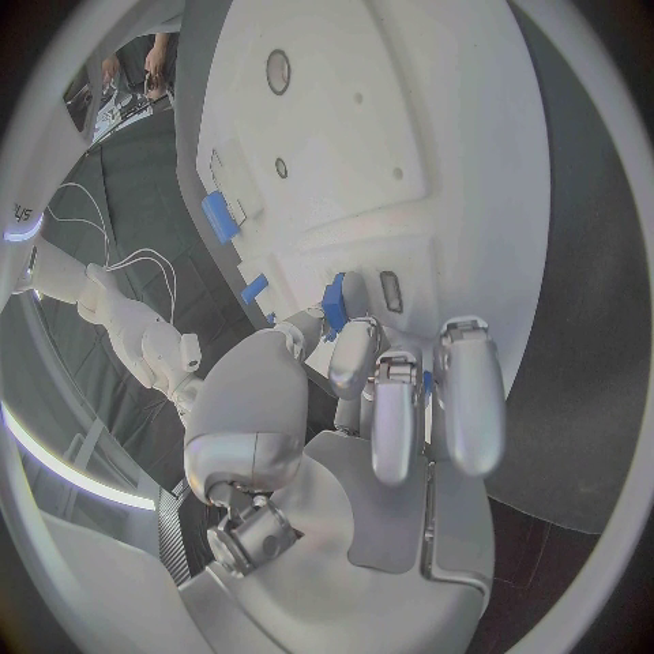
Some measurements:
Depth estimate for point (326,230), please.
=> 4.9 in.
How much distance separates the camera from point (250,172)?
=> 5.6 in.
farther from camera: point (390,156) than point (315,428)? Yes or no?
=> No.
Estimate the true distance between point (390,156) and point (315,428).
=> 36.0 in.
